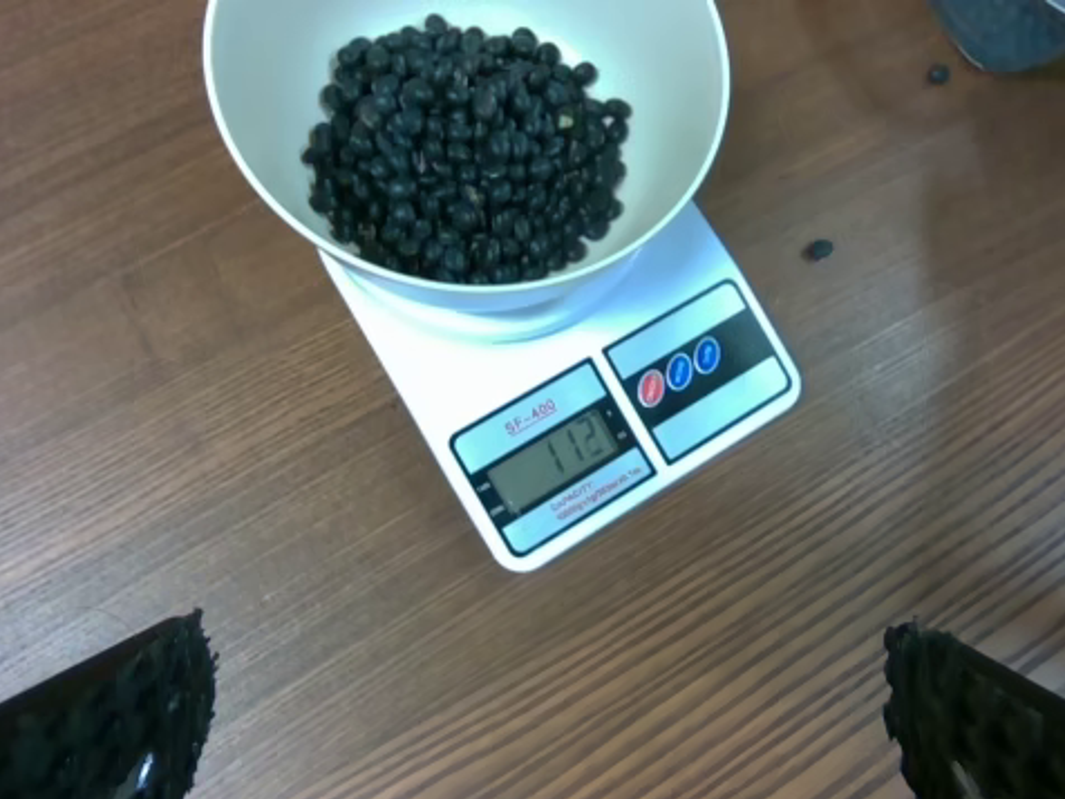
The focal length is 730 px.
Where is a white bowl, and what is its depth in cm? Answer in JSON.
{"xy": [649, 41], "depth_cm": 27.6}
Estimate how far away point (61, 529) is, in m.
0.281
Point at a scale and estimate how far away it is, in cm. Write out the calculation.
Pixel: (580, 399)
Edge pixels: (415, 419), (719, 243)
Size in pixels = sqrt((719 - 415)^2 + (419 - 243)^2) = 351 px
Physical size ≈ 15.0 cm
Distance = focal length * physical size / size in pixels = 730 * 15.0 / 351 = 31.2 cm
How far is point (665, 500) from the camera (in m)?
0.314
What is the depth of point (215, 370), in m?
0.301
